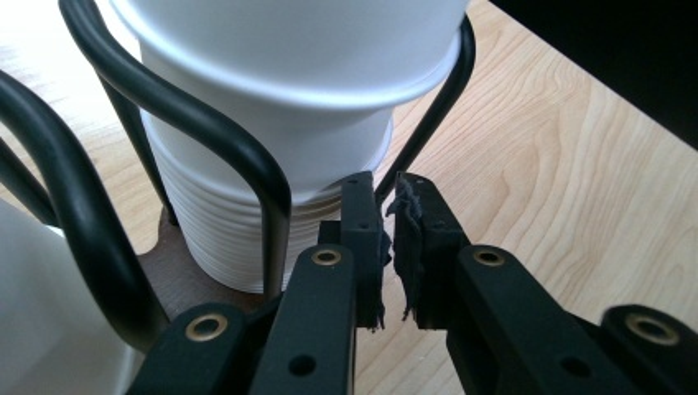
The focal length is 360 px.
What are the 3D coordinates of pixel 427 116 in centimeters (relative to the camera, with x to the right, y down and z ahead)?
(2.7, -2.9, 12.5)

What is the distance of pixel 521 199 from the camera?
249 mm

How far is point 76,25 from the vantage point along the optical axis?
6.2 centimetres

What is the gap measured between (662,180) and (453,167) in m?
0.199

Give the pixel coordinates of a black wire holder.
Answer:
[193,124]

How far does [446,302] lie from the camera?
0.260ft

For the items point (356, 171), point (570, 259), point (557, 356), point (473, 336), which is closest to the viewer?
point (557, 356)

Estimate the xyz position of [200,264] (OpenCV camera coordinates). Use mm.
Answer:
(-67, 30, 159)

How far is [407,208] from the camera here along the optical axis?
90mm

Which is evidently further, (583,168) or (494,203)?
(583,168)

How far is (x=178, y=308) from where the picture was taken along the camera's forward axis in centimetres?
15.3

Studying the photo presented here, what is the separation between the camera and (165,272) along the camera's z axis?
161 mm

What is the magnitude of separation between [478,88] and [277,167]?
0.289 metres

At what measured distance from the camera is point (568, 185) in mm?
269

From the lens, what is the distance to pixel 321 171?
0.281ft

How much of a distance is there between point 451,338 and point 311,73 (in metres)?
0.062

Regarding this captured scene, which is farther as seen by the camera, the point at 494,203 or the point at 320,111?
the point at 494,203

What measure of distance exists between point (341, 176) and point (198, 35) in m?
0.047
